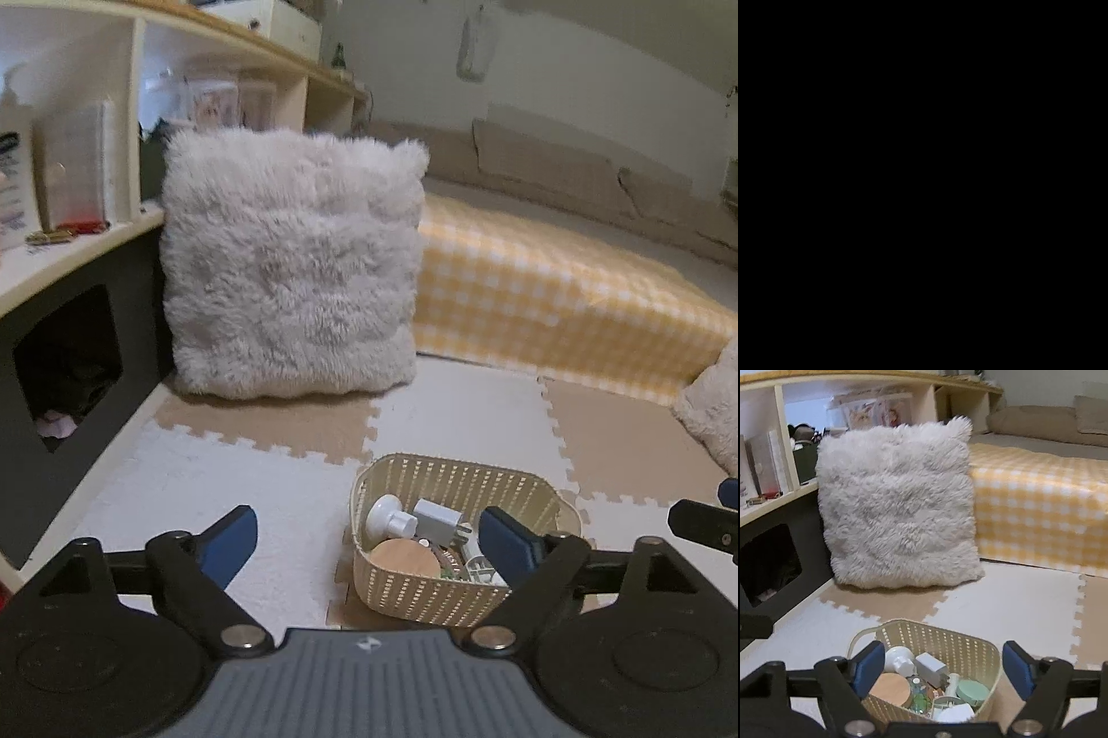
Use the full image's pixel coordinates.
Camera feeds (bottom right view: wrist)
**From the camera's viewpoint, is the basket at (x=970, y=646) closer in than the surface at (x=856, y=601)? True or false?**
true

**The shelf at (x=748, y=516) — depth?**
19.5 inches

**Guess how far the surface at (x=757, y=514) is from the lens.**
20.2 inches

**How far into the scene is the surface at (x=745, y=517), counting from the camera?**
19.3 inches

